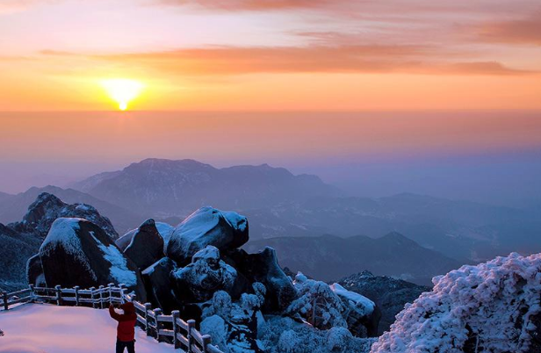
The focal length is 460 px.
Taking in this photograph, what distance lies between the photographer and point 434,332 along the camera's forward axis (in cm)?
571

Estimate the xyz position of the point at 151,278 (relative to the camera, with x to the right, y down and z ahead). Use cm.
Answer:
(-657, 565, 2439)

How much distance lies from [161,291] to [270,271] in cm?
759

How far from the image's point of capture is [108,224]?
55752mm

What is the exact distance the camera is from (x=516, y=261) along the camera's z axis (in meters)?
5.57

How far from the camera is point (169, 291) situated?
2450cm

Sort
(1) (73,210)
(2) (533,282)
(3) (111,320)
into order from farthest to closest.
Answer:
(1) (73,210) → (3) (111,320) → (2) (533,282)

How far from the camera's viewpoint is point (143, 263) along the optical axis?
88.1 ft

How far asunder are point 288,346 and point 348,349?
2.91 metres

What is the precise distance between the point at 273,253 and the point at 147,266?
8227mm

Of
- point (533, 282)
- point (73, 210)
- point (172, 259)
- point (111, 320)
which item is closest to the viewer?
point (533, 282)

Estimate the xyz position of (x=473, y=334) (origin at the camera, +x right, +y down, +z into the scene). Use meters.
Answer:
(2.43, 1.92, 5.60)

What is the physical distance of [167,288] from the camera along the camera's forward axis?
2453 cm

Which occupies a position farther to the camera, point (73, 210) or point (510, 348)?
point (73, 210)

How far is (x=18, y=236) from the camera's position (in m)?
55.1

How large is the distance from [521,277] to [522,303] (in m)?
0.29

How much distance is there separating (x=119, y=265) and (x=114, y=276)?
0.89m

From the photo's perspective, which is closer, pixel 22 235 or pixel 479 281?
pixel 479 281

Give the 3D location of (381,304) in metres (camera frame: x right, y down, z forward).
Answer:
(11.89, 13.91, 49.79)

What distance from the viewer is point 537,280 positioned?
17.4 ft

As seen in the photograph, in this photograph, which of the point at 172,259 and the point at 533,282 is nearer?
the point at 533,282

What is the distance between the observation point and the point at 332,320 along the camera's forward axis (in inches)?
1089

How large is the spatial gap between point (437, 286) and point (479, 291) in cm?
96
